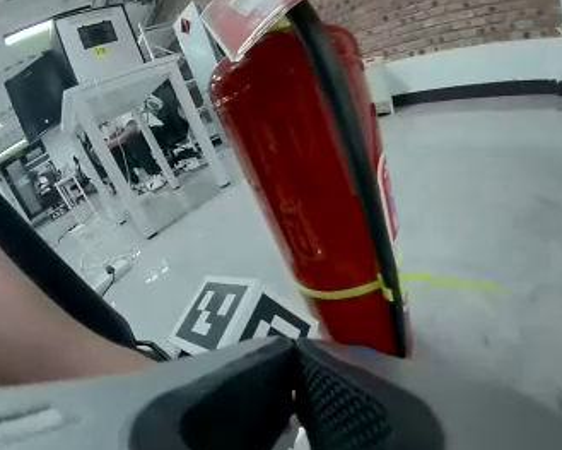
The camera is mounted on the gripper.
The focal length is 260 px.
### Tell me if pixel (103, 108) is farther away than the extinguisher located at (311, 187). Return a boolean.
True

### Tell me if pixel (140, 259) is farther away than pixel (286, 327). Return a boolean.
True

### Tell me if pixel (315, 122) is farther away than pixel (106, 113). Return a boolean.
False

